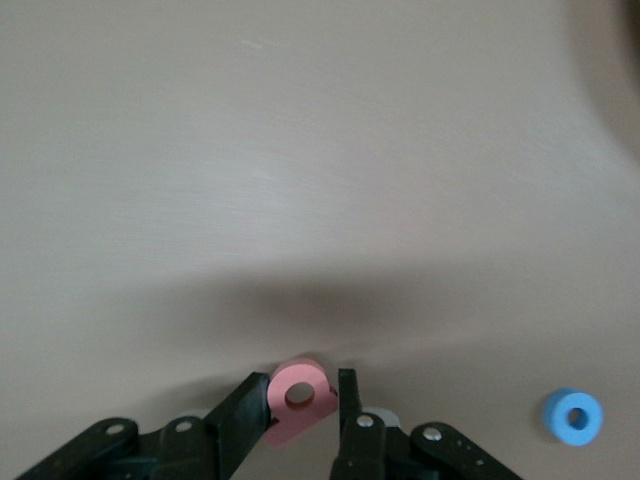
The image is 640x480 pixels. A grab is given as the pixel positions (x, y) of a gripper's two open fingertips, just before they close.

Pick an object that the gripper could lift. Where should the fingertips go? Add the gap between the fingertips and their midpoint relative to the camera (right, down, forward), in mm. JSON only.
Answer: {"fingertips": [[543, 456], [590, 370]], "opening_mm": 48, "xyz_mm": [119, 82, 188]}

